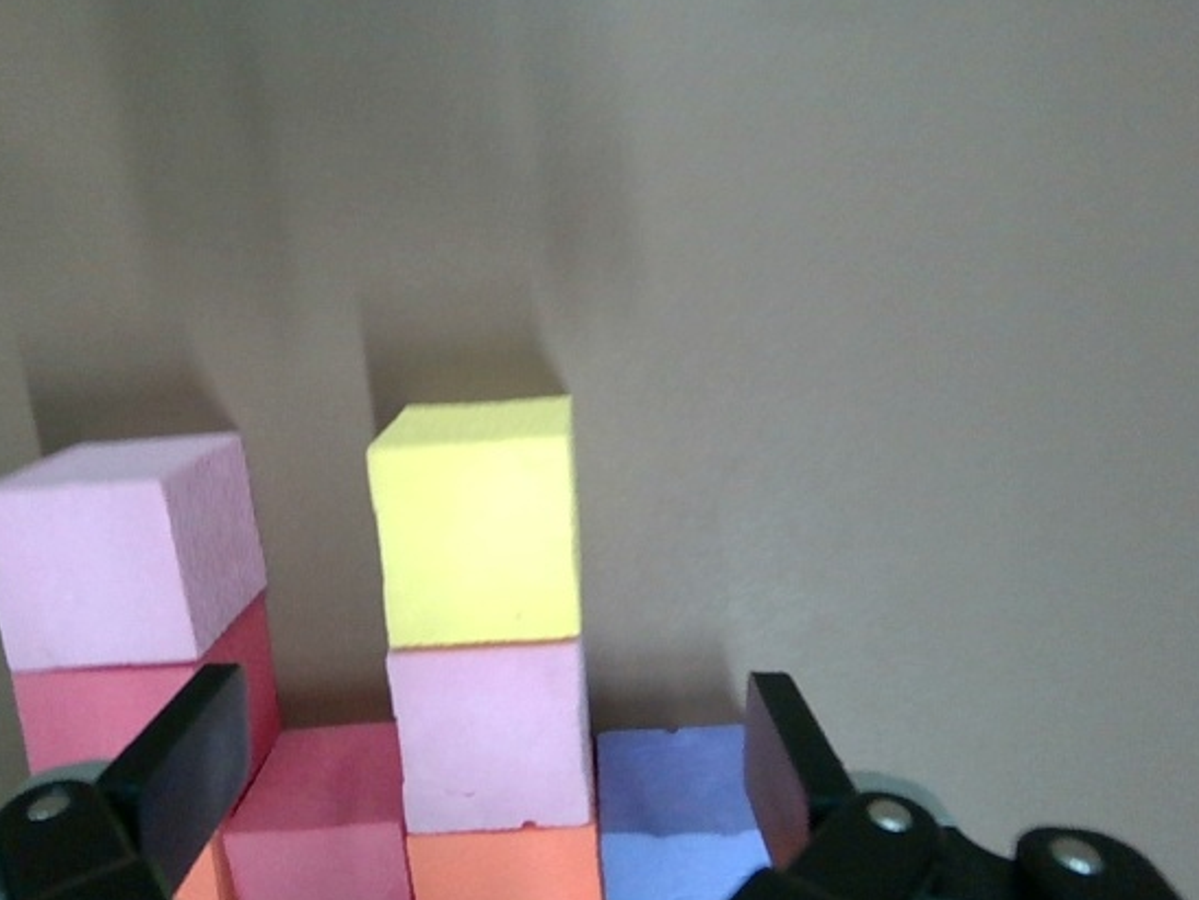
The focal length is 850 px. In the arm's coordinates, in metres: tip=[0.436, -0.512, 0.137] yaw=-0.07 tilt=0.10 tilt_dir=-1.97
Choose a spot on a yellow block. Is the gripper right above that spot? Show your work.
Yellow block: at (475, 520)
Spot straight below the gripper: (525, 556)
Error right in the image ≈ -0.015 m
Error up in the image ≈ 0.011 m
Image right, in the arm's axes = (cos(yaw), sin(yaw)) = (cos(-0.07), sin(-0.07)) = (0.998, -0.070)
Image up, in the arm's axes = (-sin(yaw), cos(yaw)) = (0.070, 0.998)
Move = error right × image right + error up × image up = -0.015 × (0.998, -0.070) + 0.011 × (0.070, 0.998) = (-0.014, 0.012) m
Target = tip + move = (0.436, -0.512) + (-0.014, 0.012) = (0.422, -0.500) m
Length of the move = √((-0.014)² + 0.012²) = 0.018 m
Lined up (within 0.02 m)? 0.018 < 0.02, so yes
